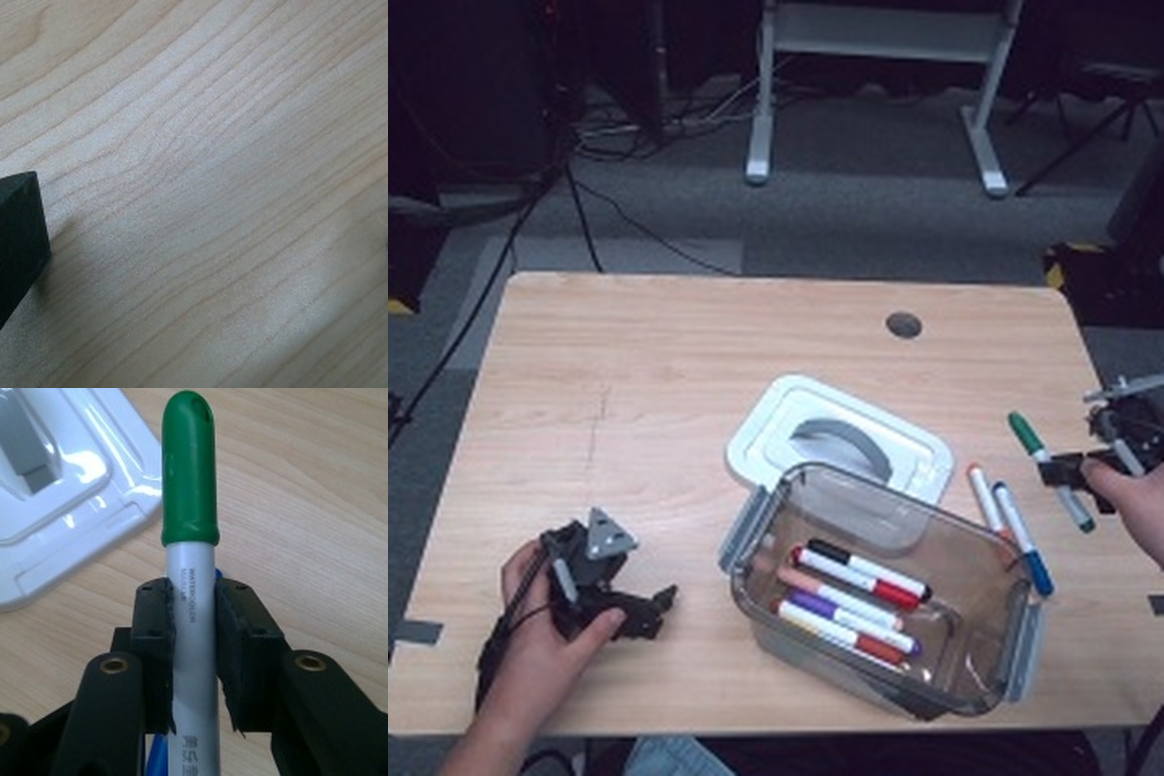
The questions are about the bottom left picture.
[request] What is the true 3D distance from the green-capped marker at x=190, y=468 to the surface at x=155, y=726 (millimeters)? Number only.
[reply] 70
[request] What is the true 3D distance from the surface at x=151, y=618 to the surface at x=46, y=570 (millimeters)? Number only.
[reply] 162
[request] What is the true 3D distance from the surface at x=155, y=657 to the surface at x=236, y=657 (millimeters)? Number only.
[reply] 18
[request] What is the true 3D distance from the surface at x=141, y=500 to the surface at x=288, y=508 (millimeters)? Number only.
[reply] 98
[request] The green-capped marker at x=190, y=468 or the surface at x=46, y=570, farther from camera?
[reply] surface at x=46, y=570
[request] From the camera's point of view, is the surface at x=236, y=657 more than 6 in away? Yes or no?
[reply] no
